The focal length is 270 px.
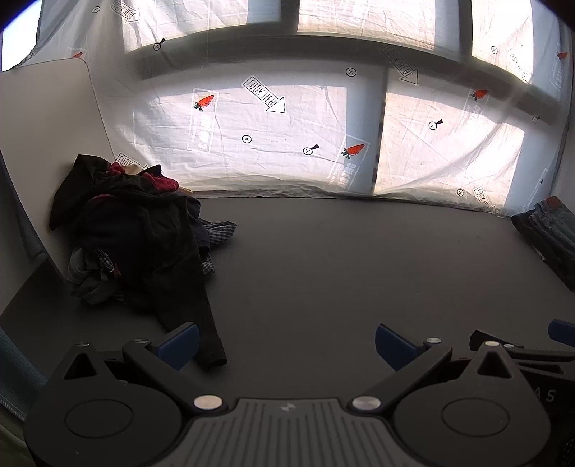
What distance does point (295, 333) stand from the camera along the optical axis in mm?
448

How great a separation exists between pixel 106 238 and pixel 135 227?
0.066 metres

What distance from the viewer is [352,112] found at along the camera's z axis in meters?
0.677

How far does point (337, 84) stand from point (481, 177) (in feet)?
2.030

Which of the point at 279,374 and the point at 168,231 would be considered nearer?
the point at 279,374

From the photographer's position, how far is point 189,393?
0.209 ft

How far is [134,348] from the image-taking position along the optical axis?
86 millimetres

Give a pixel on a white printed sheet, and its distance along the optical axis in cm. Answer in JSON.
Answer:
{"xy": [287, 136], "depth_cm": 75.0}

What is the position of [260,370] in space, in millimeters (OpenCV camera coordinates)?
(-41, 172, 392)

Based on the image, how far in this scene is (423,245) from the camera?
0.650 meters

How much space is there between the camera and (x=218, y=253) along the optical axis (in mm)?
626

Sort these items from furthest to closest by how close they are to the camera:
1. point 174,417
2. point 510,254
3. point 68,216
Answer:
point 510,254 > point 68,216 > point 174,417

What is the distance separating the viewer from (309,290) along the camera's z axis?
1.740 feet

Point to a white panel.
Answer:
[43,125]

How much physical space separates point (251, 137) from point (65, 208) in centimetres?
56.4

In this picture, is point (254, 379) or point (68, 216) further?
point (68, 216)

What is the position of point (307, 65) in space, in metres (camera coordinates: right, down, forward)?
(0.057, -0.534, 0.595)

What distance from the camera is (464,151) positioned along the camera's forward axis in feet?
2.298

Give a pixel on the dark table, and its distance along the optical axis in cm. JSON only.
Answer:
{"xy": [323, 258], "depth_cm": 60.6}

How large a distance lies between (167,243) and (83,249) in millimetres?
191
